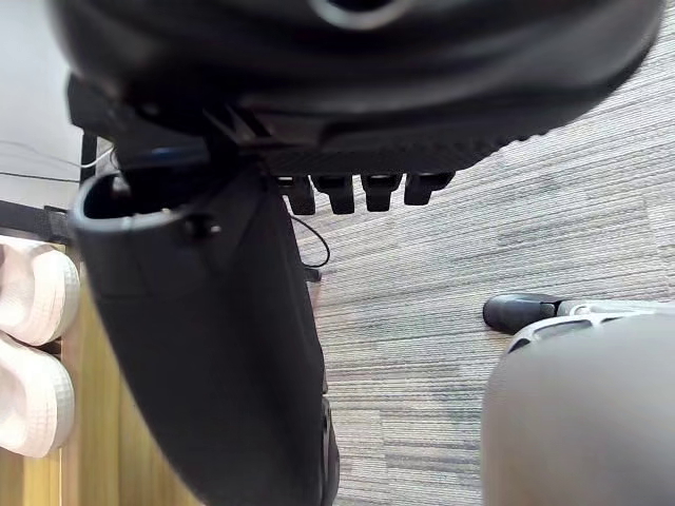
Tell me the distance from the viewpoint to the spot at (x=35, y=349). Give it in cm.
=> About 27.3 cm.
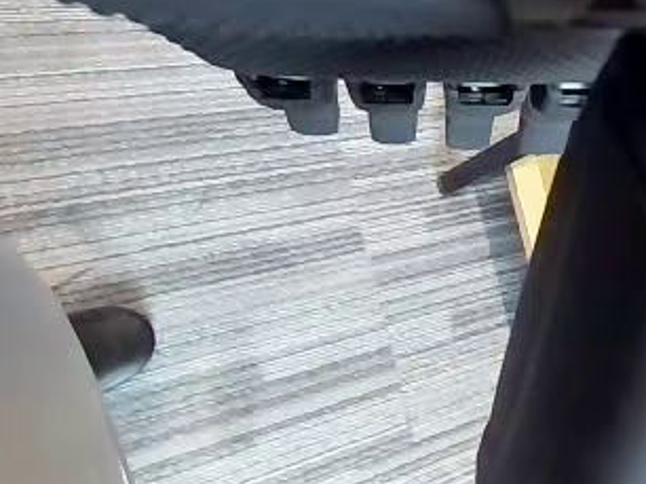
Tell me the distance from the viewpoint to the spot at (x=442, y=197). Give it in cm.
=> About 66.1 cm.
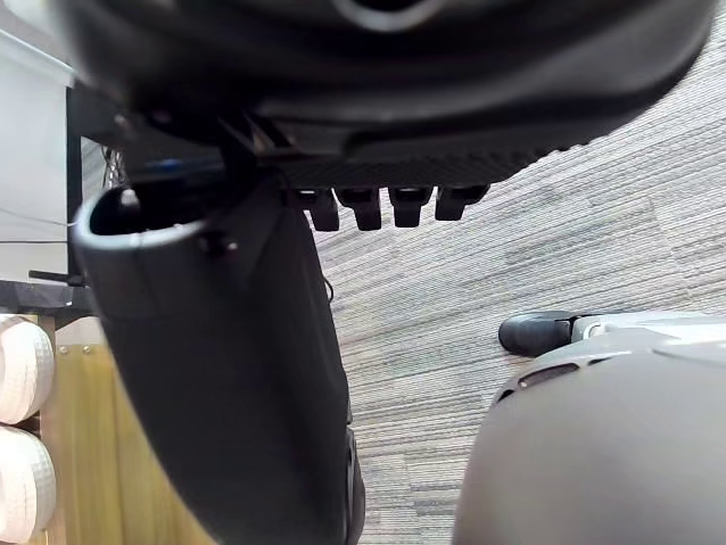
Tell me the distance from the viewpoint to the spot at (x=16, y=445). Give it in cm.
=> About 26.5 cm.
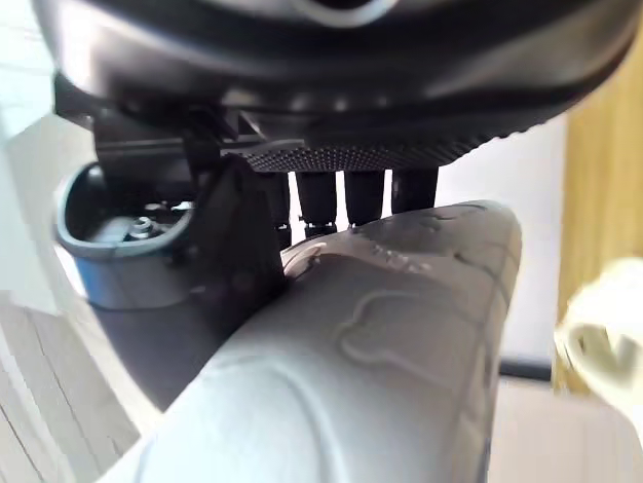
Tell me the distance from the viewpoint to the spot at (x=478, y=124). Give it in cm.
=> About 6.0 cm.
